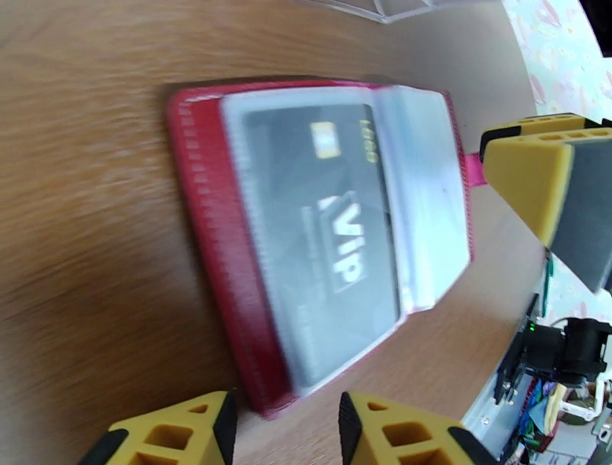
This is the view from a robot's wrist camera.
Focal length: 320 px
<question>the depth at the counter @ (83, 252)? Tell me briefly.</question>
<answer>The counter @ (83, 252) has a depth from the camera of 6 cm.</answer>
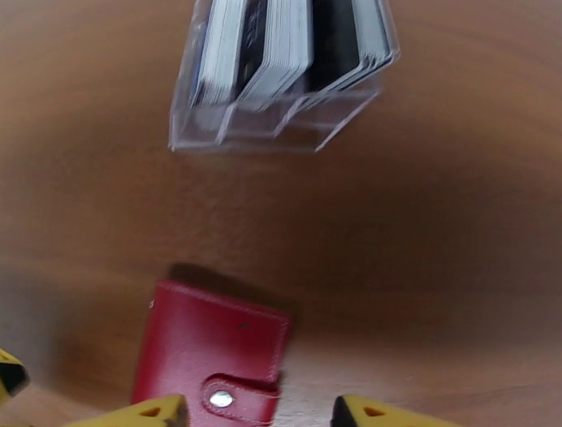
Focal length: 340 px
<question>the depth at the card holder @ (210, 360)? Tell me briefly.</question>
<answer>The card holder @ (210, 360) has a depth from the camera of 17 cm.</answer>
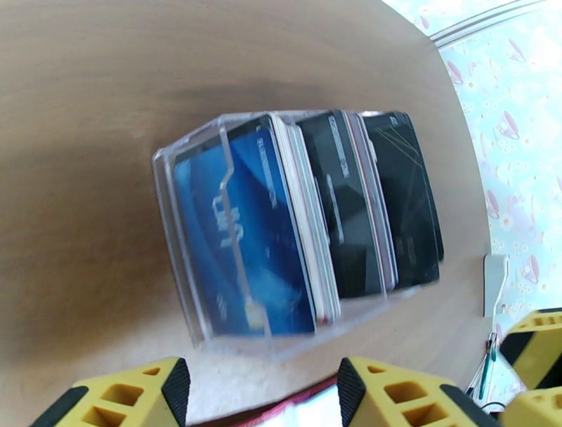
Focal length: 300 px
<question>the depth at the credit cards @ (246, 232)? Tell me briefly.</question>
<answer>The credit cards @ (246, 232) has a depth from the camera of 11 cm.</answer>
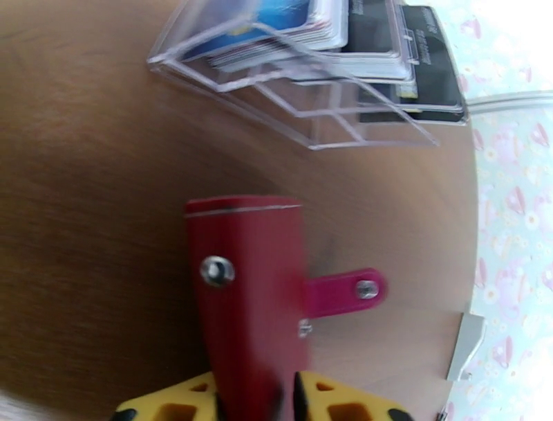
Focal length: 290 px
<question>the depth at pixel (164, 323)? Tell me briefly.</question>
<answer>Pixel (164, 323) has a depth from the camera of 10 cm.</answer>
